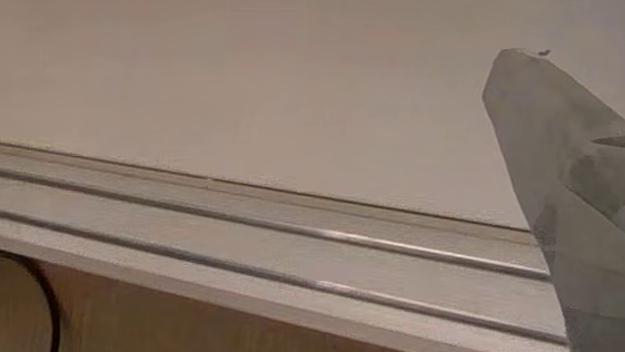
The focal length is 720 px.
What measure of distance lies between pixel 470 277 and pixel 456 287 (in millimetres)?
13

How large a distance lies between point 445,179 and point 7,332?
46.6cm

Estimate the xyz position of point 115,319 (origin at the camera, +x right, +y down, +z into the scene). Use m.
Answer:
(-0.195, 0.142, 0.698)

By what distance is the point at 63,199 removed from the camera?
0.66 metres

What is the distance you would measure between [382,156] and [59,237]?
308 mm

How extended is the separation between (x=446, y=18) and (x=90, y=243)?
1.211ft

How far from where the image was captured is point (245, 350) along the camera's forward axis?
66.6 cm

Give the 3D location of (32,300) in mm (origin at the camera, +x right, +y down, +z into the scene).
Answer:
(-290, 131, 718)

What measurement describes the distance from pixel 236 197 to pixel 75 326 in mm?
233

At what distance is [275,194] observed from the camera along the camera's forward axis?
24.19 inches

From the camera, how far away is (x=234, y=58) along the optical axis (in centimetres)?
64.3

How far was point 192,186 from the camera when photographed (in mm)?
633

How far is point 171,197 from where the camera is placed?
63.6 cm

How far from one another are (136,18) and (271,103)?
0.557 ft

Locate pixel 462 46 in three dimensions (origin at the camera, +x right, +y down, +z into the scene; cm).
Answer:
(11.6, -10.5, 59.9)

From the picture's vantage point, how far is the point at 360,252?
0.59m

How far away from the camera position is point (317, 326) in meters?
0.59

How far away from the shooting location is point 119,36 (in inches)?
26.63
